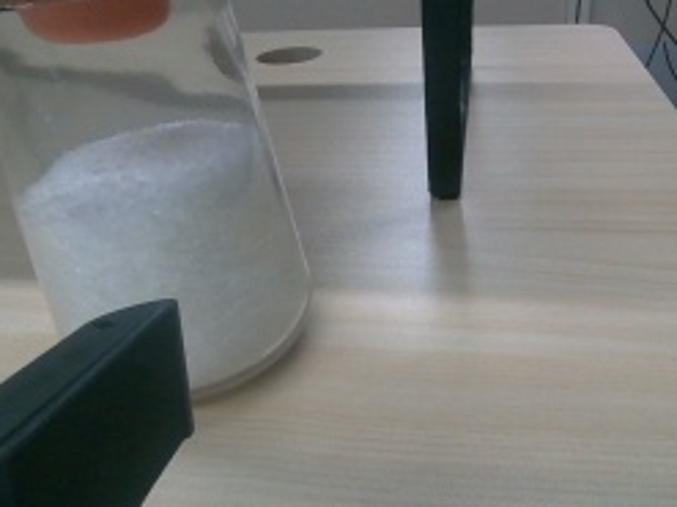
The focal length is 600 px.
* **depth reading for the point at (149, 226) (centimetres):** 11
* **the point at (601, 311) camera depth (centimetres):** 14
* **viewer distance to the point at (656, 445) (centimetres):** 11
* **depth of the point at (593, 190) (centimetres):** 19
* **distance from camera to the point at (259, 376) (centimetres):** 14
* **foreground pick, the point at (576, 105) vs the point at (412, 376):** point at (412, 376)
